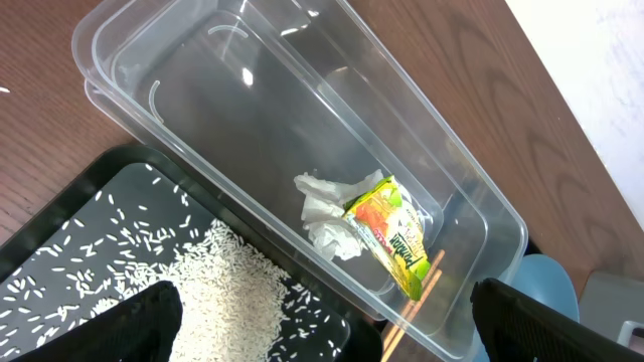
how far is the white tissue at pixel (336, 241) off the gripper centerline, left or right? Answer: 1.0 cm to the right.
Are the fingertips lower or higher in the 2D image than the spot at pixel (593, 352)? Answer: Higher.
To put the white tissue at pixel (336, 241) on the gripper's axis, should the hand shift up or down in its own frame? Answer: Down.
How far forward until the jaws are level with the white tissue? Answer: About 14.6 cm.
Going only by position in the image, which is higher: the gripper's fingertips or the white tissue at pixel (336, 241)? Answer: The white tissue at pixel (336, 241).
